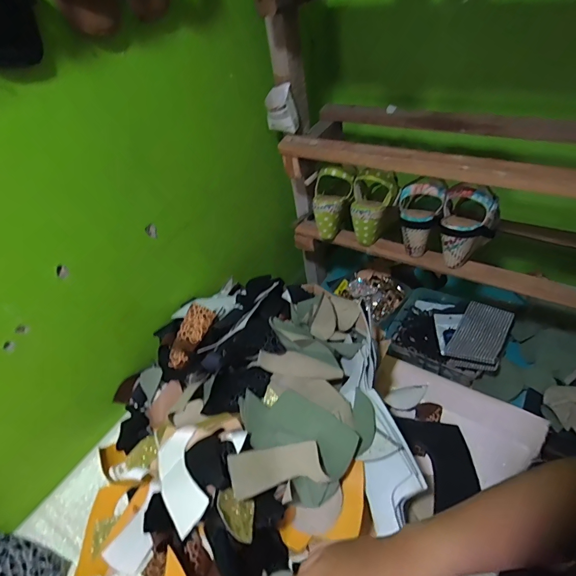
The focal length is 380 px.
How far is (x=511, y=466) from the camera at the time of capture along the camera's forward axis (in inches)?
21.82

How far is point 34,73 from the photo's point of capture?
16.97 inches

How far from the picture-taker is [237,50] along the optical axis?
73.8 cm

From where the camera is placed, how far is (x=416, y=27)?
765 mm

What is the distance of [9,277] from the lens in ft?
1.639

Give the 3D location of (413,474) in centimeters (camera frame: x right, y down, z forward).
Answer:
(14.8, 22.0, 45.2)

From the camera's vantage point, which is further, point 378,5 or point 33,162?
point 378,5

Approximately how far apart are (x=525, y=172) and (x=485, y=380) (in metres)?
0.425

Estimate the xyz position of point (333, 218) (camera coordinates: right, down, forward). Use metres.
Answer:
(0.091, -0.139, 0.765)

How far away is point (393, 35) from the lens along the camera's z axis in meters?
0.834

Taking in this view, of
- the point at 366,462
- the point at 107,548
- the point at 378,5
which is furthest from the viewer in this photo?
the point at 378,5

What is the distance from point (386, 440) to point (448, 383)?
233 millimetres

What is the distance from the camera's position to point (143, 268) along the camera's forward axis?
0.694 m

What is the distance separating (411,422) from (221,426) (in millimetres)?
316

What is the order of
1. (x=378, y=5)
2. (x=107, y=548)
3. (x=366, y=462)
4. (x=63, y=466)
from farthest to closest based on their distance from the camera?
(x=378, y=5) → (x=63, y=466) → (x=107, y=548) → (x=366, y=462)

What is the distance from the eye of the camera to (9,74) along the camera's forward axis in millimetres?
407

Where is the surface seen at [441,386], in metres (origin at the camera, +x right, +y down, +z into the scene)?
(0.257, 0.164, 0.641)

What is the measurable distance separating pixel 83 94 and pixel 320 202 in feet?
1.389

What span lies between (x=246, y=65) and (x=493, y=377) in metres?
0.800

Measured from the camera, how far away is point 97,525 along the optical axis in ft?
1.880

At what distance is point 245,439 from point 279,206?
2.026 ft

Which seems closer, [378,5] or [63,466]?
[63,466]

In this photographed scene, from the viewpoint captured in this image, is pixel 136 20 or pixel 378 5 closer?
pixel 136 20
